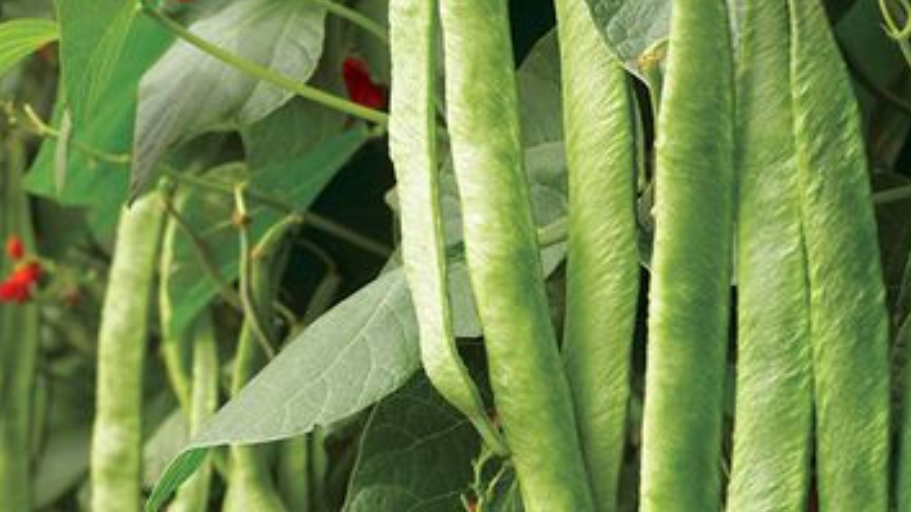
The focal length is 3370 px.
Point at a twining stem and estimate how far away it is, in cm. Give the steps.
Location: (266, 73)
Endpoints: (142, 9), (384, 127)
Span in pixels = √((384 - 142)² + (127 - 9)²) = 269 px
True span ≈ 7.5 cm
Distance from the camera = focal length × true span / span in pixels = 3370 × 7.5 / 269 = 94.0 cm
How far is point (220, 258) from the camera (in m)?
1.066
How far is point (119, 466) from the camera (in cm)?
104.5
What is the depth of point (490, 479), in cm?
90.0
